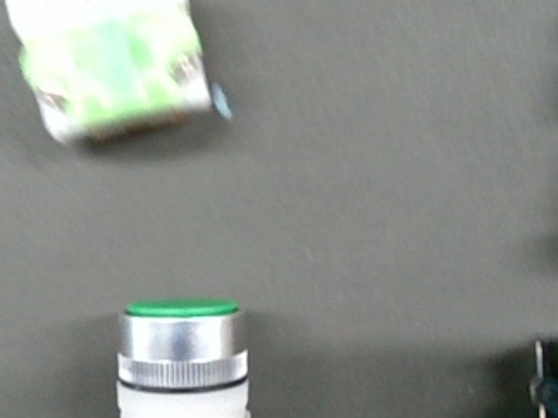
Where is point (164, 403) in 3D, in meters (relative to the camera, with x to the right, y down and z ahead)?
(-0.023, 0.040, 0.131)

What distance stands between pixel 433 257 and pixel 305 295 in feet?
0.117

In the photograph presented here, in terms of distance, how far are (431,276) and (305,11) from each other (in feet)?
0.252

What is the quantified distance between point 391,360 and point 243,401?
0.053 metres

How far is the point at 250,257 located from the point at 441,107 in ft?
0.210

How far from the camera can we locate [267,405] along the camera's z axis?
17.5 cm

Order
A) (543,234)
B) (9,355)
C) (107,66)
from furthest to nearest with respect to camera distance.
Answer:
(543,234)
(9,355)
(107,66)

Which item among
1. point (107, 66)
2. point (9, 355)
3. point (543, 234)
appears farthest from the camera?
point (543, 234)

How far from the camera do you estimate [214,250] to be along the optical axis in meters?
0.173

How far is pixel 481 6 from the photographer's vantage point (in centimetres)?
18.3

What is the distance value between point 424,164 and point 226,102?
0.055m

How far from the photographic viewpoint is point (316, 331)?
0.580ft

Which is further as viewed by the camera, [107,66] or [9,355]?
[9,355]

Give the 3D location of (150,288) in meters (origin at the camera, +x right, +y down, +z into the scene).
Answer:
(-0.033, 0.021, 0.171)

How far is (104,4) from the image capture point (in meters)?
0.143

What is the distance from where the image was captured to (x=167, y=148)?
0.563 ft

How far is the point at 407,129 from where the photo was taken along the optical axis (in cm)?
18.0

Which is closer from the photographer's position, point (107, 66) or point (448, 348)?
point (107, 66)

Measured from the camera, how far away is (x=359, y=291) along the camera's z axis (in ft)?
0.585

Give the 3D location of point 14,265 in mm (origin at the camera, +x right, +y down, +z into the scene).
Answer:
(-68, 14, 166)

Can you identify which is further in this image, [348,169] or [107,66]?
[348,169]

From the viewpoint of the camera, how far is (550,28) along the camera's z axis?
18.6 centimetres

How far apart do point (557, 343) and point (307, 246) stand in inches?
2.78
